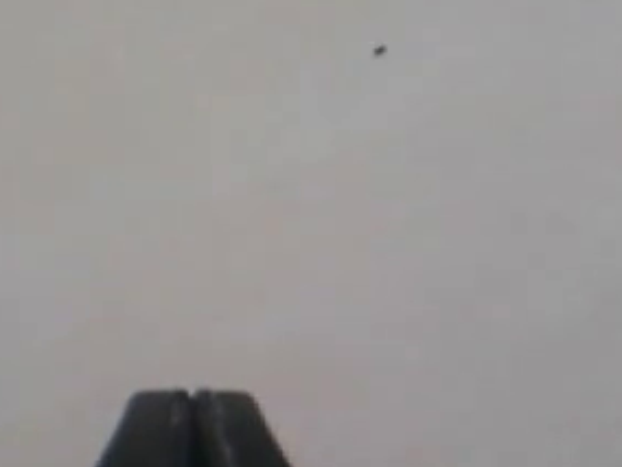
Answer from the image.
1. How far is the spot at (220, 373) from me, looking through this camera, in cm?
15.0 cm or so.
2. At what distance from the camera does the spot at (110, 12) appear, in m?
Around 0.156 m.
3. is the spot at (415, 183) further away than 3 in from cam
yep
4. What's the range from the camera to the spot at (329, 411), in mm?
The depth is 151 mm.
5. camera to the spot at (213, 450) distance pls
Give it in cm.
Close to 10.1 cm.
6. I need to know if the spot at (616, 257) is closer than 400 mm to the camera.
yep
